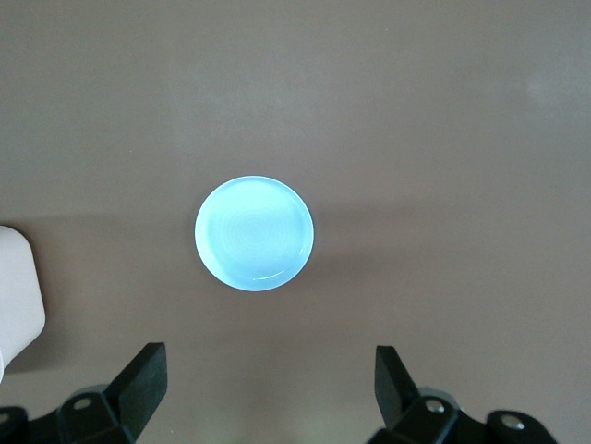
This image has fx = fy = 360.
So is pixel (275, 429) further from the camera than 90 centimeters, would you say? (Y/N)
N.
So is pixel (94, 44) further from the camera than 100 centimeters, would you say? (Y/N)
N.
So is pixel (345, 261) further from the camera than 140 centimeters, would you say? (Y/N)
N.
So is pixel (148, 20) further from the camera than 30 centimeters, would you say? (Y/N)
Y.
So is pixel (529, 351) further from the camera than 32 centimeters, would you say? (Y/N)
Y.
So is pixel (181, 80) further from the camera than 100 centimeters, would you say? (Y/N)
N.
